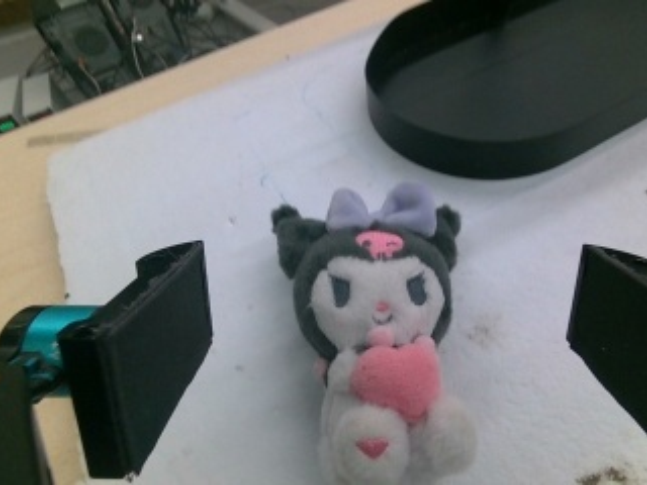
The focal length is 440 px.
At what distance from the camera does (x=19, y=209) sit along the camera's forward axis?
12.53 inches

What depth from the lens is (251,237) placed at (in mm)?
249

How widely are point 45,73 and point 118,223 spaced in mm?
1426

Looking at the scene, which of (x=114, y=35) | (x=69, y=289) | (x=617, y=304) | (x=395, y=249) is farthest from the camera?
(x=114, y=35)

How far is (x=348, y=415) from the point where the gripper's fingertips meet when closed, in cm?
5.1

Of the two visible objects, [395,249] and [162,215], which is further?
[162,215]

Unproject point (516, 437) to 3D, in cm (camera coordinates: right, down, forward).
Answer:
(7.7, 7.8, 17.0)

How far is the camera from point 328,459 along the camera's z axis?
138 millimetres

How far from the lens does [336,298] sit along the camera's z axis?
16.0 cm

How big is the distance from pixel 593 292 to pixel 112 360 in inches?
3.62

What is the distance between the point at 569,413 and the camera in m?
0.171

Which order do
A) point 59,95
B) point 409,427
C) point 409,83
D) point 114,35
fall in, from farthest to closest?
point 59,95, point 114,35, point 409,83, point 409,427

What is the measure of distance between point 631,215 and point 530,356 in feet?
0.328

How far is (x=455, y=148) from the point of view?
233mm

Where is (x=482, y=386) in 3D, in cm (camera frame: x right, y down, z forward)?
(6.8, 6.1, 18.3)

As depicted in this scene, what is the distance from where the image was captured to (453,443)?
0.130 m

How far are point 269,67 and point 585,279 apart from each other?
0.307m

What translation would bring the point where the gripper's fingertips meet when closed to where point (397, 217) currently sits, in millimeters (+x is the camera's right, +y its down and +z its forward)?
(16, -18, 70)

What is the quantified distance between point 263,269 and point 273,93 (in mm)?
152

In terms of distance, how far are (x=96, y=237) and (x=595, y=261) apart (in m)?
0.262

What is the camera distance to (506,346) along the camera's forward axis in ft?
0.626

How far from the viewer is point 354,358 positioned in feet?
0.487

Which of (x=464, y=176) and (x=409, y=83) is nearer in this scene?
(x=464, y=176)

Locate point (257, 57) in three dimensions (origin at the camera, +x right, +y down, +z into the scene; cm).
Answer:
(-5.8, -16.4, 39.0)

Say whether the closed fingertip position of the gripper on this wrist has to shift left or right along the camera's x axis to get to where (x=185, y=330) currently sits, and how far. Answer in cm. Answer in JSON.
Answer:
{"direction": "left", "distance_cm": 4.3}

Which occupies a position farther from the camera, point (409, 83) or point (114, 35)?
point (114, 35)

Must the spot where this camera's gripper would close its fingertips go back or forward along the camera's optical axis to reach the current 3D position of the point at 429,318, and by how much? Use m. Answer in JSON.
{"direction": "forward", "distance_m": 0.047}
